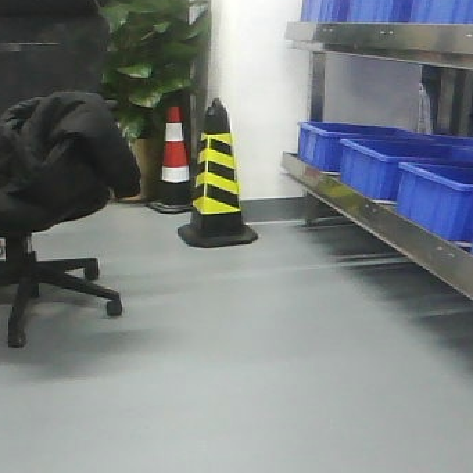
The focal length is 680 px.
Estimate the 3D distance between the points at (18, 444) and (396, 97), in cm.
246.3
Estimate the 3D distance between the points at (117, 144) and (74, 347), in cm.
63.9
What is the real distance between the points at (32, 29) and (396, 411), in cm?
177.2
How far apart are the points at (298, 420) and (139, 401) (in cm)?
42.9
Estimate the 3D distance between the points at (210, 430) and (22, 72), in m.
1.46
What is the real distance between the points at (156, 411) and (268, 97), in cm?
184.3
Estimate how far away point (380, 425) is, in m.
1.72
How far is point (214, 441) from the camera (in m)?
1.69
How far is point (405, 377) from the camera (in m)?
1.95
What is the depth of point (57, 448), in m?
1.65
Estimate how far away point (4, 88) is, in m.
2.39
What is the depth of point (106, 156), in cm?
197.3
